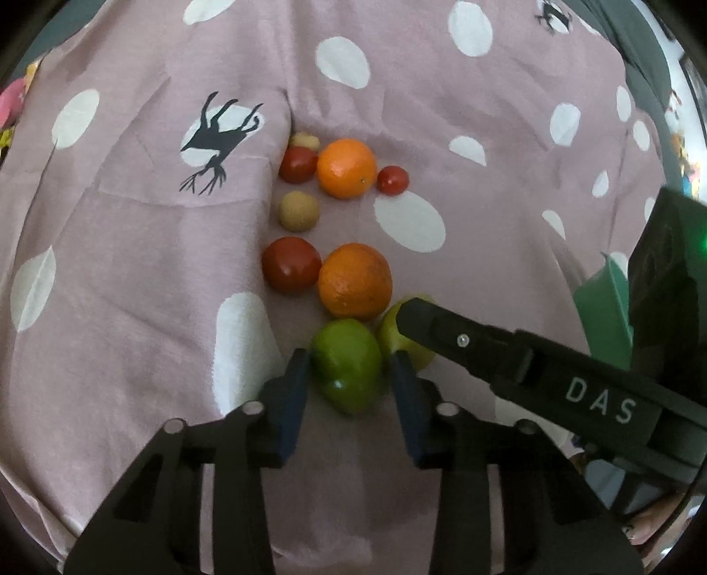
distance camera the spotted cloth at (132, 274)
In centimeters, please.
11.7 cm
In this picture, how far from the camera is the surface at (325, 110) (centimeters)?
19.7 cm
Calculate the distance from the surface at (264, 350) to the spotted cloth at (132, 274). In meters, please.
0.096 m
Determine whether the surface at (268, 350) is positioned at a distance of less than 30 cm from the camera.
yes
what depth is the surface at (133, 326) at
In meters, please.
0.106 m
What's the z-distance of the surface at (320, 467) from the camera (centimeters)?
10.4 cm
